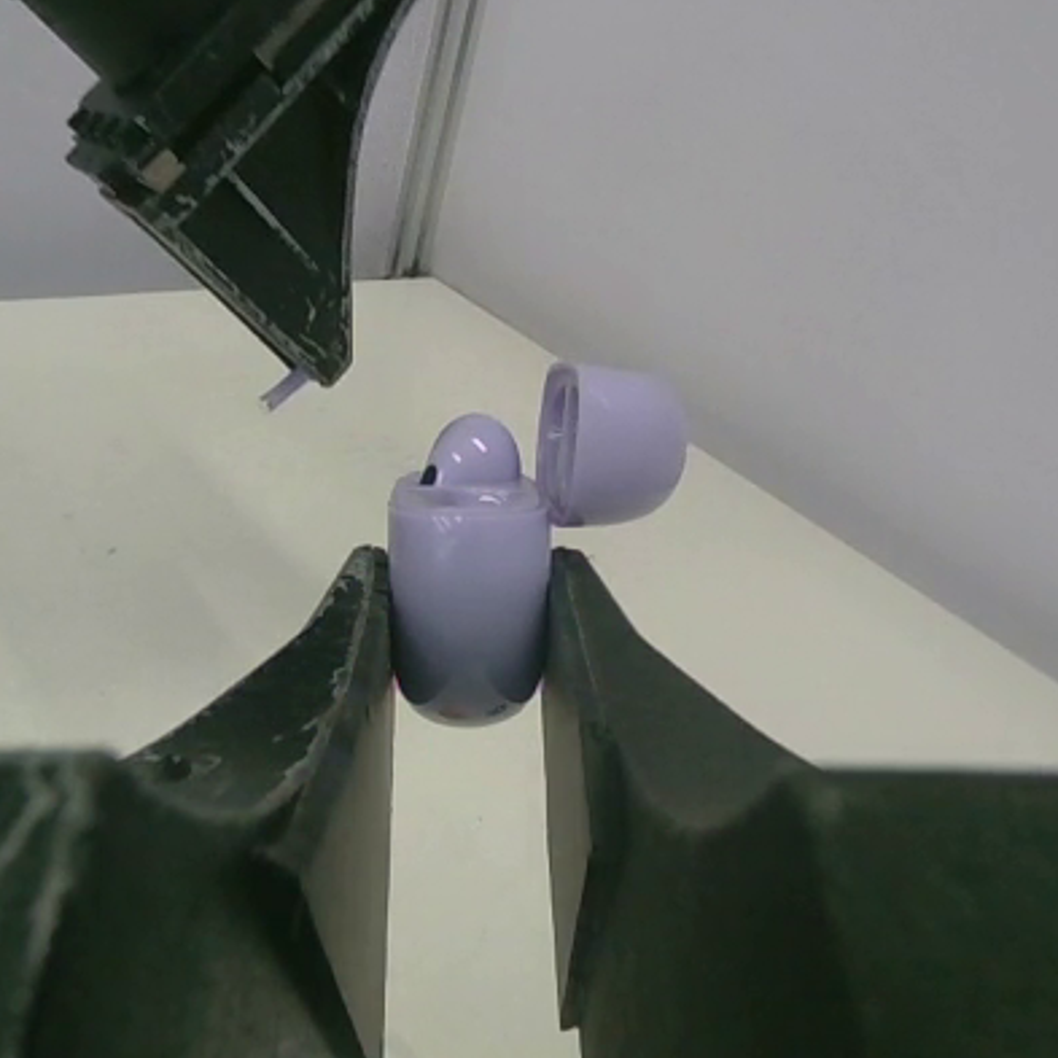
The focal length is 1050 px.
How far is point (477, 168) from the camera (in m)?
0.93
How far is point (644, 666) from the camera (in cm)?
10.0
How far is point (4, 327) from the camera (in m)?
0.67
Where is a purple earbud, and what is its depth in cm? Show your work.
Location: (472, 523)
Edges: (399, 684), (616, 369)
Span in the image = √((616 - 399)² + (684 - 369)²) = 383 px
Actual span ≈ 4.6 cm
Depth = focal length × actual span / span in the image = 1050 × 4.6 / 383 = 12.6 cm
